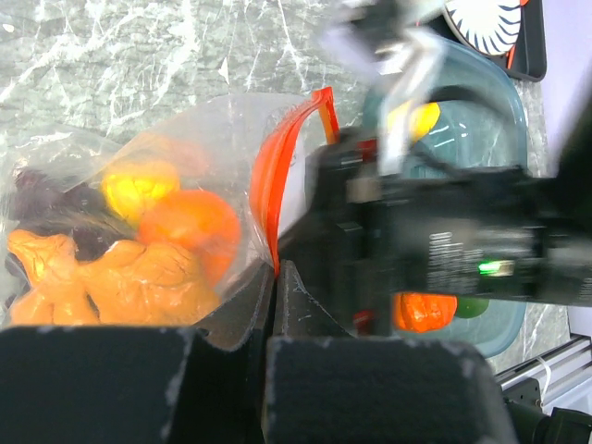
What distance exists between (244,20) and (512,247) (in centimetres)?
35.9

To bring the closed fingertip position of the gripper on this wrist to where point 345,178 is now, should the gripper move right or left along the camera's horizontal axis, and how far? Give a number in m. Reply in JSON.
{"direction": "right", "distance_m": 0.027}

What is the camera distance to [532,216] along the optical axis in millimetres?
145

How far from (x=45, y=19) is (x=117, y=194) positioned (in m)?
0.170

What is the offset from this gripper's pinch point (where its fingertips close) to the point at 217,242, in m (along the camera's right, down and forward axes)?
(-0.050, -0.004, 0.116)

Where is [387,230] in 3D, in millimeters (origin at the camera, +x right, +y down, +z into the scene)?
(38, 3, 150)

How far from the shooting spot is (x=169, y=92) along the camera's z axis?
0.343 m

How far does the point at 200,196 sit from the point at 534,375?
61.2cm

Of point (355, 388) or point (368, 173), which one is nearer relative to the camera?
point (355, 388)

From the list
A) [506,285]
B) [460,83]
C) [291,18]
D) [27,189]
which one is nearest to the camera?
[506,285]

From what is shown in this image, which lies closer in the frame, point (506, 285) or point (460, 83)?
point (506, 285)

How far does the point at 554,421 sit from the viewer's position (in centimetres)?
43.1

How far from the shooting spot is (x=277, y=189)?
0.470 feet

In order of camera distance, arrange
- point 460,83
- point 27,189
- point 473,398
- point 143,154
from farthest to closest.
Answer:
point 460,83 → point 143,154 → point 27,189 → point 473,398

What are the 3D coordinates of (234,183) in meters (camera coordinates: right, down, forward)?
(-0.061, -0.041, 0.367)

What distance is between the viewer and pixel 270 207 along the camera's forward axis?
0.142m

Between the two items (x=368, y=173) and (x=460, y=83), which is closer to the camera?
(x=368, y=173)

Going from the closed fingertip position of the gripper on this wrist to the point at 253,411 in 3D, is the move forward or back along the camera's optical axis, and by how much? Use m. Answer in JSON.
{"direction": "back", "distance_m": 0.087}

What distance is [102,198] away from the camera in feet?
0.958

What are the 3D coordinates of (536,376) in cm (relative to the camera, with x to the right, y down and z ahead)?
(39.4, 24.8, 58.2)

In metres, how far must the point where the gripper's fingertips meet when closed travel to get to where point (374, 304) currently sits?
0.047

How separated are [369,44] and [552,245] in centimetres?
10.6

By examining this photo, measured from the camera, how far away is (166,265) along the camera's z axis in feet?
0.742

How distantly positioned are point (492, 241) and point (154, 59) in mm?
329

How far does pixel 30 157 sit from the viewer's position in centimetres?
28.8

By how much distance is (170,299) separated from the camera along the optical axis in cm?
23.0

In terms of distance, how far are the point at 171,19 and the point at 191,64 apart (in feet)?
0.147
